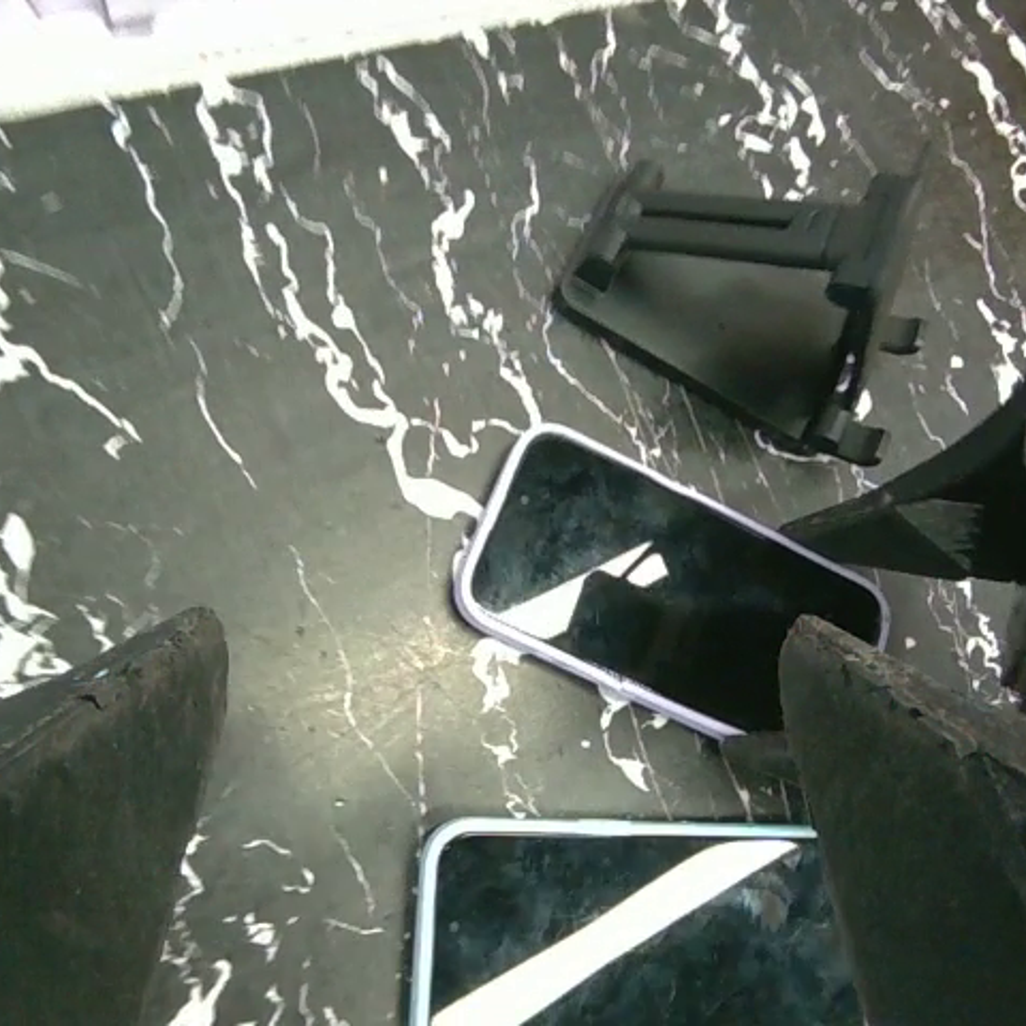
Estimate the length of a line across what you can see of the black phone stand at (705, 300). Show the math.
Physical size ≈ 11.5 cm
Opposite edges: (556, 295), (887, 307)
Size in pixels = √((887 − 556)² + (307 − 295)²) = 331 px
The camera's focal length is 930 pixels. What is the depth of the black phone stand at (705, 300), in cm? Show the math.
Distance from the camera = focal length × physical size / size in pixels = 930 × 11.5 / 331 = 32.3 cm
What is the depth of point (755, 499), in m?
0.347
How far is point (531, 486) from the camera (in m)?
0.313
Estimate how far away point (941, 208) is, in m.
0.411
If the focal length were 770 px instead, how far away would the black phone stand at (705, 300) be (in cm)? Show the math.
Distance from the camera = focal length × physical size / size in pixels = 770 × 11.5 / 331 = 26.8 cm
